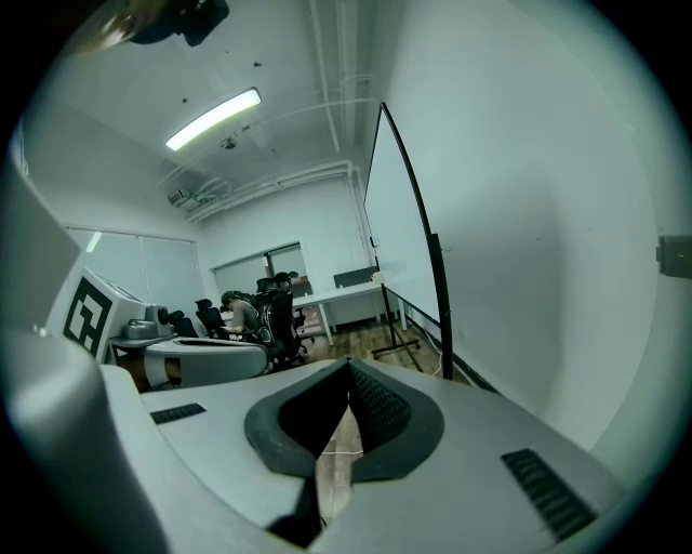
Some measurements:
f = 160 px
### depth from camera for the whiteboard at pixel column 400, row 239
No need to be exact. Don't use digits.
seventy-eight centimetres

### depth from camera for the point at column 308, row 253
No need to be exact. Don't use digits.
two hundred eighty-nine centimetres

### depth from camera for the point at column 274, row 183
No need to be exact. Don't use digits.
two hundred fifty centimetres

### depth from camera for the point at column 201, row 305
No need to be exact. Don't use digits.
two hundred eighteen centimetres

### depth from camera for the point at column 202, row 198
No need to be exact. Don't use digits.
two hundred forty-three centimetres

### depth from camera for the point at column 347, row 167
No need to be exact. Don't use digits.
two hundred sixty-two centimetres

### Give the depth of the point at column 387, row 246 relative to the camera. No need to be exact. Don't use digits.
one hundred ten centimetres

